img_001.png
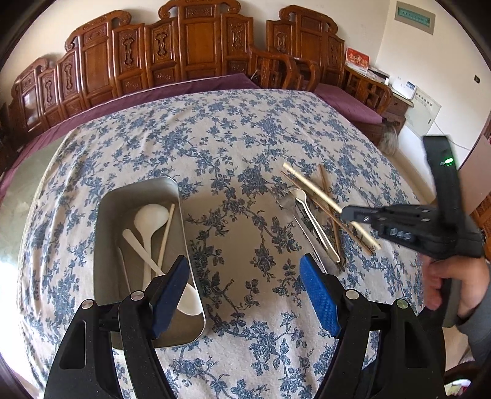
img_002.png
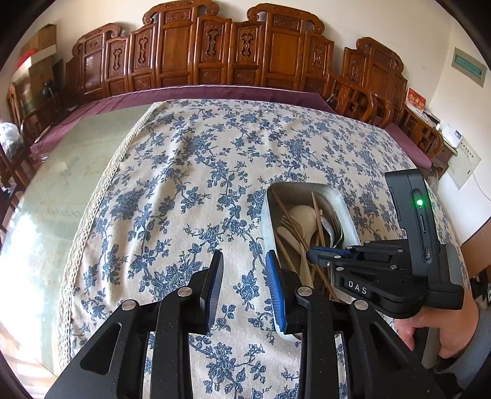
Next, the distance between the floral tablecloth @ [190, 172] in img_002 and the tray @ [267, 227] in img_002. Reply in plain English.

approx 19.0cm

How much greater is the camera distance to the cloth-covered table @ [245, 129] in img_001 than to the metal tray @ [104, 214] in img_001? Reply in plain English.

About 20.7cm further away.

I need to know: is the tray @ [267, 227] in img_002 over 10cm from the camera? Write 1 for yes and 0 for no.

1

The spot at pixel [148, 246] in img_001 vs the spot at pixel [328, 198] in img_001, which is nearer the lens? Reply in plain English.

The spot at pixel [148, 246] in img_001 is the nearer one.

